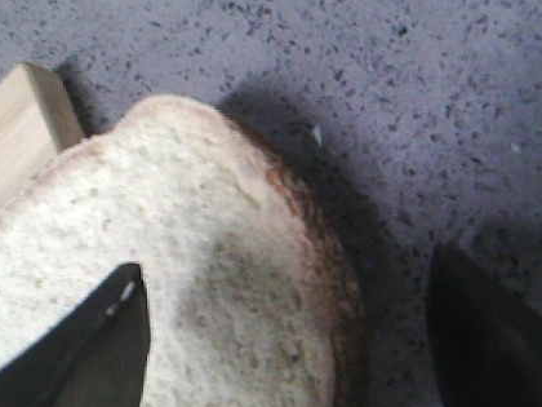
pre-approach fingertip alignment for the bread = Left 0.8 centimetres, down 1.8 centimetres
